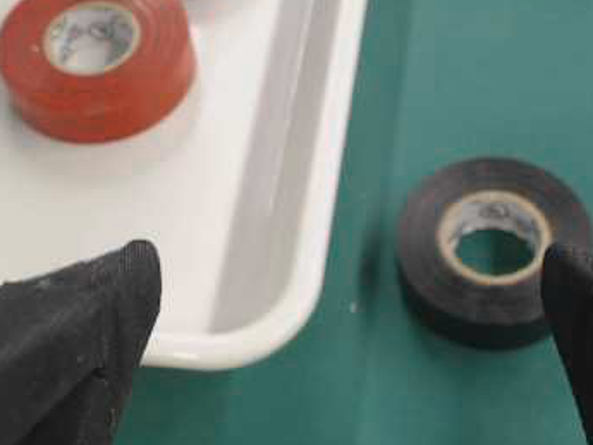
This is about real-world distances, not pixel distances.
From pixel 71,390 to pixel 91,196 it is 27.8 cm.
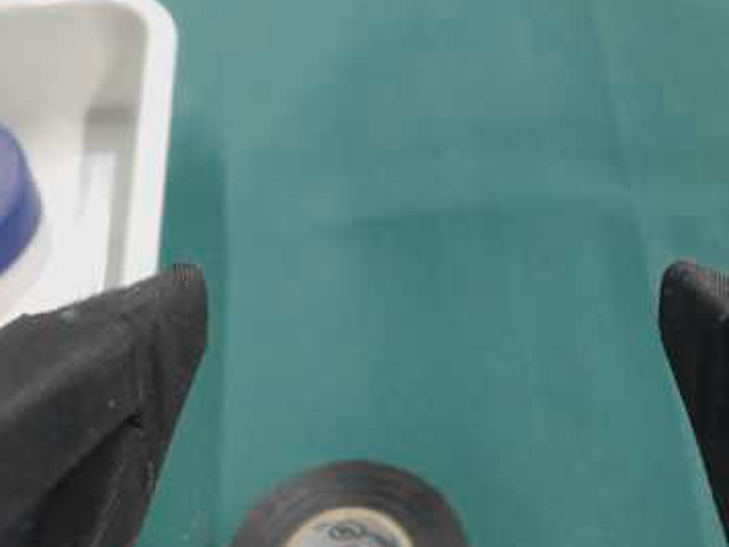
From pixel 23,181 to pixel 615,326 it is 20.6 cm.
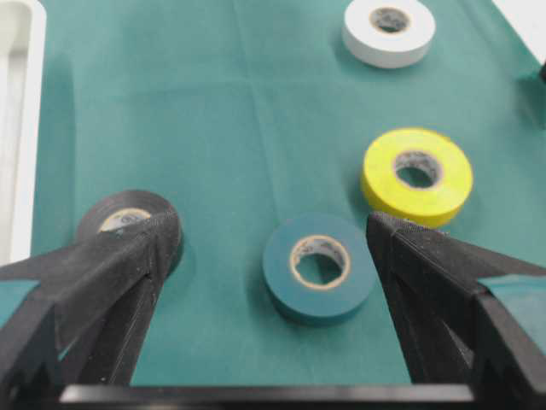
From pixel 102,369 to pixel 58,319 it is 3.8 cm.
